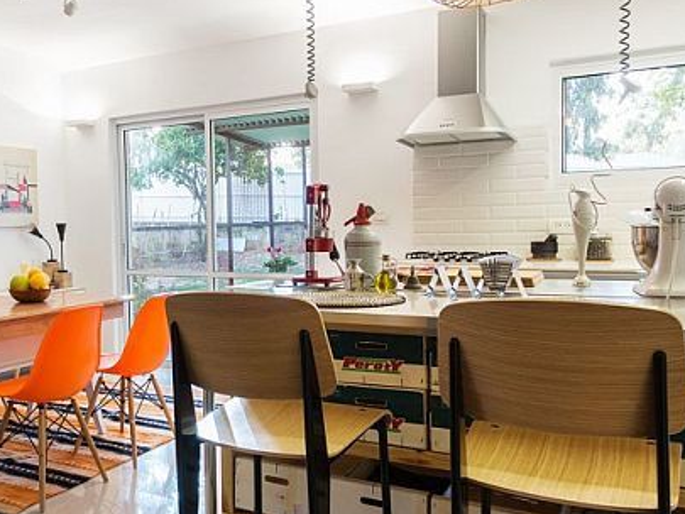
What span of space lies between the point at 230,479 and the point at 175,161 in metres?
3.93

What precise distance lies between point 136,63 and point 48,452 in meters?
3.44

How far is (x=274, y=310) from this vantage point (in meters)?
1.55

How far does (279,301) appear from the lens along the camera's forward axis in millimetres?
1529

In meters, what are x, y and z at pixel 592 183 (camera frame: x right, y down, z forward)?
(1.43, -0.44, 4.49)

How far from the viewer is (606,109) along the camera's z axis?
4.60 meters

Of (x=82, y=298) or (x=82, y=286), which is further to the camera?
(x=82, y=286)

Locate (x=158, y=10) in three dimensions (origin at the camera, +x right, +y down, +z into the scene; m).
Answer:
(-1.25, -1.66, 4.51)

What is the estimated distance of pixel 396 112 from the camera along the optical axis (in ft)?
16.2

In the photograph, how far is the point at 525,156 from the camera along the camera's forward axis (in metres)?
4.63

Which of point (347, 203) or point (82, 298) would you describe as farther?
point (347, 203)

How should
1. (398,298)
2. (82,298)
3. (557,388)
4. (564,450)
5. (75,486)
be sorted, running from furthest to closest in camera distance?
(82,298)
(75,486)
(398,298)
(564,450)
(557,388)

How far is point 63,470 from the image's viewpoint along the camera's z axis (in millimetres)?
3268

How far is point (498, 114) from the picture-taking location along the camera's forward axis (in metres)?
4.68

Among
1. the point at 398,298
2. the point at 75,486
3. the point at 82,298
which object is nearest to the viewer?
the point at 398,298

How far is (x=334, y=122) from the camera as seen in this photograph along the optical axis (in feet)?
16.7

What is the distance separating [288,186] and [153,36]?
1544 millimetres

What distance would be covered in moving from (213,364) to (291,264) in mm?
3761

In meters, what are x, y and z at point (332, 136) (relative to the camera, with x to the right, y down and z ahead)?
(-0.11, -0.88, 5.10)

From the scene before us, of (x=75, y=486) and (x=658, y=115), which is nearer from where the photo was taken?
(x=75, y=486)

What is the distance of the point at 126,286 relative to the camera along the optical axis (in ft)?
19.3

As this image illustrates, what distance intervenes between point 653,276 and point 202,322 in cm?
137

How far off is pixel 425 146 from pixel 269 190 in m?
1.32
